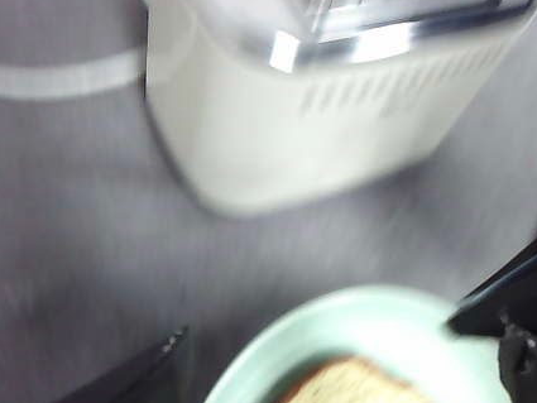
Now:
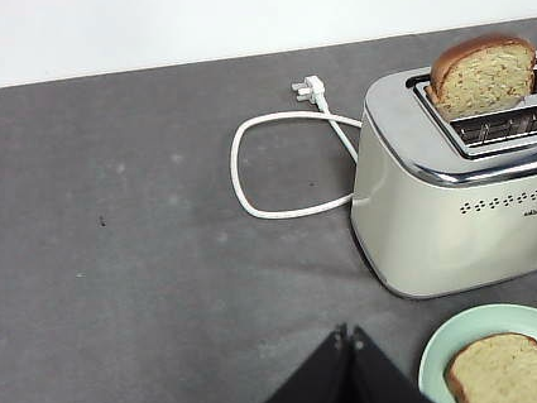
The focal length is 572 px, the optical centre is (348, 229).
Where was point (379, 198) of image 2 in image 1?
[184, 79]
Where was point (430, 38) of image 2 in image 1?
out of view
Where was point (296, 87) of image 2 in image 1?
out of view
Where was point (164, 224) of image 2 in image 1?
out of view
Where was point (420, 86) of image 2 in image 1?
out of view
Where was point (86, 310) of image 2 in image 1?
out of view
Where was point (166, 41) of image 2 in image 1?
out of view
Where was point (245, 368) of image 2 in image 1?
out of view
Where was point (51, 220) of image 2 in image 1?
out of view
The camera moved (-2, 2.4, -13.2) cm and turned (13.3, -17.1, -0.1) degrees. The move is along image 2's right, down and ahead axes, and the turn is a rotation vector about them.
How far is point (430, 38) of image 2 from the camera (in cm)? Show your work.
In image 1: out of view, so can't triangulate
Estimated depth ≈ 93.7 cm
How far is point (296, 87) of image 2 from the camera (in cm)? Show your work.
In image 1: out of view, so can't triangulate
Estimated depth ≈ 79.0 cm
